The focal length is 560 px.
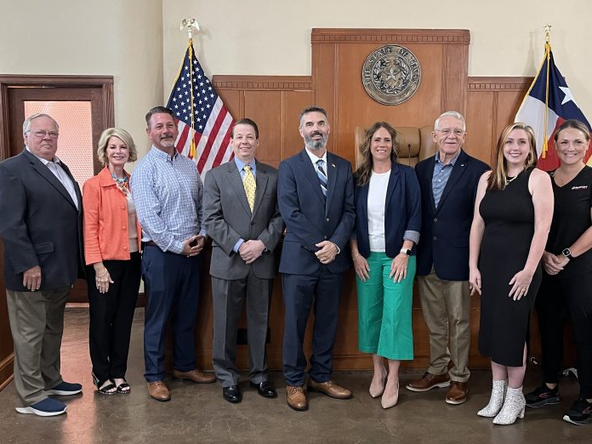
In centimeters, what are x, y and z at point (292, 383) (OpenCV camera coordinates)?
(-2, 101, 355)

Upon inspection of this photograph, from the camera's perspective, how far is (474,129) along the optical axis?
6.10 metres

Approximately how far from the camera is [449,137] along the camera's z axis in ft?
11.4

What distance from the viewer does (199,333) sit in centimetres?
402

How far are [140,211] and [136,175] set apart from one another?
0.24m

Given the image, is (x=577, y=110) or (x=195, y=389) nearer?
(x=195, y=389)

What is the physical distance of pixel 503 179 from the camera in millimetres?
3218

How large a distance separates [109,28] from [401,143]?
126 inches

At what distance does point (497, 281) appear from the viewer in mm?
3222

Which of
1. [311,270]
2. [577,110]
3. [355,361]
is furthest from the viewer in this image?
[577,110]

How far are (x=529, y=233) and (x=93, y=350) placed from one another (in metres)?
2.76

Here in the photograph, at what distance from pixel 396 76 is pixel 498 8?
4.26 feet

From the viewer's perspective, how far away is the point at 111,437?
10.2 ft

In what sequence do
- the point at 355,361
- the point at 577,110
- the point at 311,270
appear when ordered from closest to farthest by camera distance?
the point at 311,270 → the point at 355,361 → the point at 577,110

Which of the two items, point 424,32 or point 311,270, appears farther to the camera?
point 424,32

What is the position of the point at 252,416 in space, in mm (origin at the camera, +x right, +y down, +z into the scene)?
(-262, 1160, 3369)

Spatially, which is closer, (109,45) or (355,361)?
(355,361)

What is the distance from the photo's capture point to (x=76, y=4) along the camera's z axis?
576cm

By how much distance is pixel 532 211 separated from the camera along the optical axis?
3.12m

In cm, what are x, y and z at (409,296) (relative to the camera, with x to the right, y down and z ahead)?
(71, 47, 353)

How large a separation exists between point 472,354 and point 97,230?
275 centimetres

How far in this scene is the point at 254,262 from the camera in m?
3.55

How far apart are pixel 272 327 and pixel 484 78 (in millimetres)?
3737
